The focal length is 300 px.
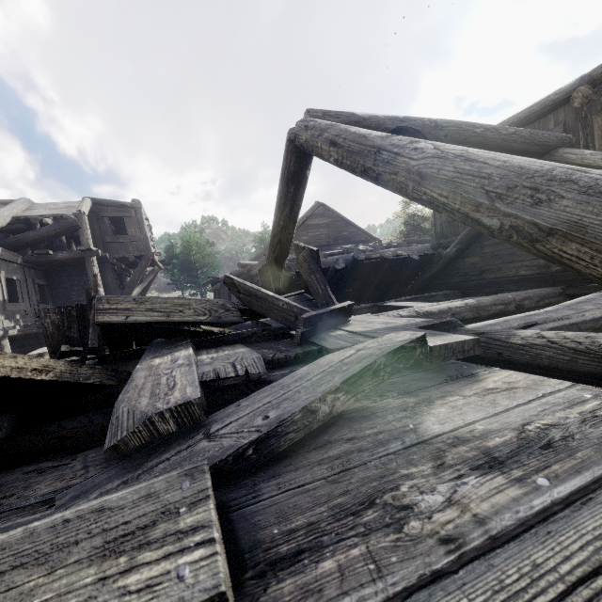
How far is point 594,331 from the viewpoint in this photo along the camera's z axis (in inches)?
93.3

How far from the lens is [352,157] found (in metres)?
2.90

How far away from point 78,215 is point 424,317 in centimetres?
1500

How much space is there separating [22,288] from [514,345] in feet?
52.8

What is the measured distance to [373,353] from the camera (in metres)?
1.46

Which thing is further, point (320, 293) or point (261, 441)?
point (320, 293)

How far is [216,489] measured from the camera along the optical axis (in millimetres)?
987

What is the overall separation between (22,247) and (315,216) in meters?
14.7

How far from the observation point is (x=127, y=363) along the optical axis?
8.20ft

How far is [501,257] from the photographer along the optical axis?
6.59 meters

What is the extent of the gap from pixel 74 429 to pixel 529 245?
2.44 meters

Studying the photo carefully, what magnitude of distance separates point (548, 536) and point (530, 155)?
274 inches

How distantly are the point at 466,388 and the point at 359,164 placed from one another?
7.07 ft

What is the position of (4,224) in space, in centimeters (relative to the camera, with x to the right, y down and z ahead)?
(-1128, -291, 1144)

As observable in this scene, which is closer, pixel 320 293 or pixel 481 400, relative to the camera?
pixel 481 400

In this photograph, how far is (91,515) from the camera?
2.39 ft

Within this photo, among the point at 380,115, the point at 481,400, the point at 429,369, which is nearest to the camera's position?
the point at 481,400

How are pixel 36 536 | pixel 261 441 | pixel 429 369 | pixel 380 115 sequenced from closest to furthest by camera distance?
pixel 36 536 → pixel 261 441 → pixel 429 369 → pixel 380 115

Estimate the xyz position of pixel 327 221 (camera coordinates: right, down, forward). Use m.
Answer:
(1.77, -5.25, 19.89)

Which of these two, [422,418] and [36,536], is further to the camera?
[422,418]

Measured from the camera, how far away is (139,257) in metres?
16.4

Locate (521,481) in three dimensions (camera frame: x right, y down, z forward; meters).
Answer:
(0.61, 0.50, 0.83)

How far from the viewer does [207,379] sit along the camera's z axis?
1553 millimetres
